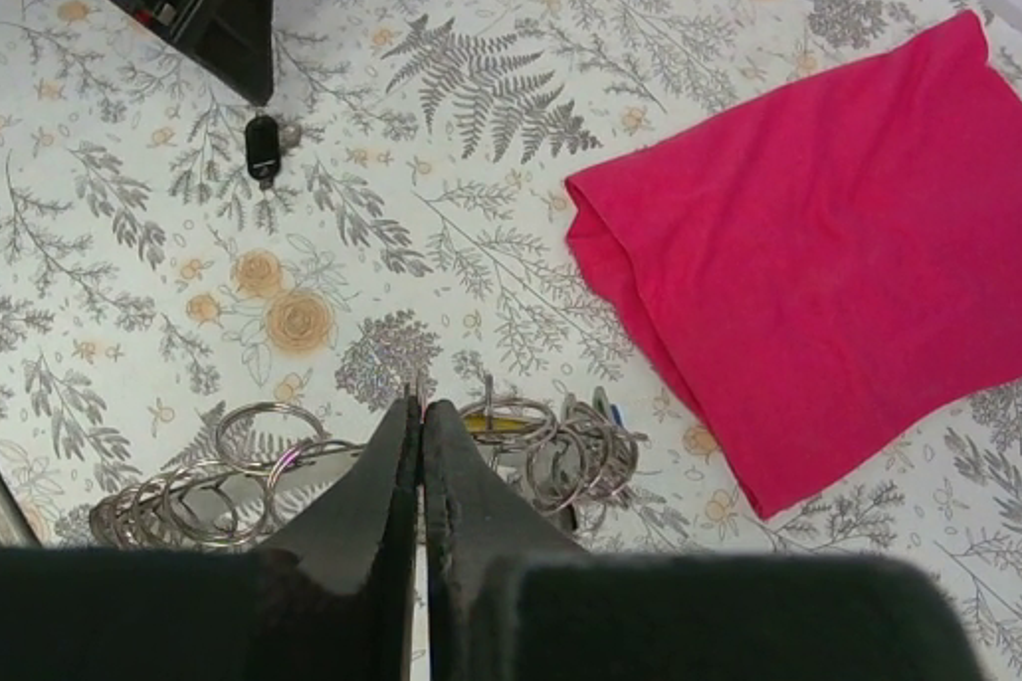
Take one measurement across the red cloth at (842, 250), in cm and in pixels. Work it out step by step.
Real size: about 21.4 cm
Endpoints: (758, 100), (932, 408)
Size in pixels = sqrt((932 - 758)^2 + (408 - 100)^2) = 354 px
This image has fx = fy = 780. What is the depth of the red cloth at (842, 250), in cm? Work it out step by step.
Distance = focal length * real size / size in pixels = 780 * 21.4 / 354 = 47.2 cm
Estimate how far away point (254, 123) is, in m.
0.497
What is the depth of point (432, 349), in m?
0.450
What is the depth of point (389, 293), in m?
0.462
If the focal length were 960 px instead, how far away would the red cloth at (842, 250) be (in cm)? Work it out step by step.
Distance = focal length * real size / size in pixels = 960 * 21.4 / 354 = 58.0 cm
